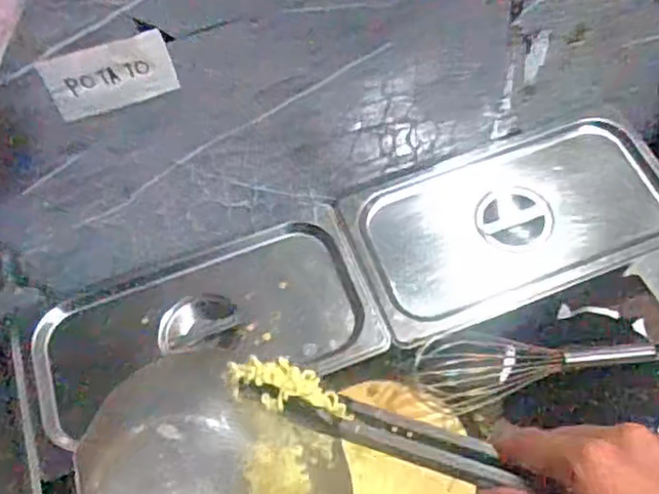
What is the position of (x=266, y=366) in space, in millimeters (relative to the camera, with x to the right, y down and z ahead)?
(-39, 75, 441)

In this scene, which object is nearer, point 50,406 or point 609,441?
point 609,441

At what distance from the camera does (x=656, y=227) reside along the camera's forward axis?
2.190 feet

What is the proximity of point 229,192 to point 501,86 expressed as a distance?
0.916 ft

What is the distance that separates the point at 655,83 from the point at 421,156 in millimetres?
280

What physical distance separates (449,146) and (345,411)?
36.8cm

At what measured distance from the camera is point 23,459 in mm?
643

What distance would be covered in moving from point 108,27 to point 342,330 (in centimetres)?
33.1

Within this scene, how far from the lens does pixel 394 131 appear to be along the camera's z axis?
0.665m

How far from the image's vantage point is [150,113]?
0.557 metres

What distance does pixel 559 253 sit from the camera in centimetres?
67.1

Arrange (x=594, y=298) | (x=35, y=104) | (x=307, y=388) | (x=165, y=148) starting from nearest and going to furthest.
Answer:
(x=307, y=388), (x=35, y=104), (x=165, y=148), (x=594, y=298)

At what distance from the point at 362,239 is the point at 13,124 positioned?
322mm

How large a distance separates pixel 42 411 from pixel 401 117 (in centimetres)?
42.2

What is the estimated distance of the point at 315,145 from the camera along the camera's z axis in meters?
0.637

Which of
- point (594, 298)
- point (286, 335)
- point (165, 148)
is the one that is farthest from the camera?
point (594, 298)

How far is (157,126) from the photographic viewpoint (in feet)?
1.881

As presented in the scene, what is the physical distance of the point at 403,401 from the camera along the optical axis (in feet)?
2.159

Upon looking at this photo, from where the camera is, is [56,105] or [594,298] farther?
[594,298]

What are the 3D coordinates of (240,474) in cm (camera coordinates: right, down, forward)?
(-7.4, 18.8, 57.9)

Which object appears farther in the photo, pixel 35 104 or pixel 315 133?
pixel 315 133

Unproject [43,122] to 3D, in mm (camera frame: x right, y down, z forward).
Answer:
(-217, -95, 540)

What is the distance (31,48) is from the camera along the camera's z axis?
477 millimetres
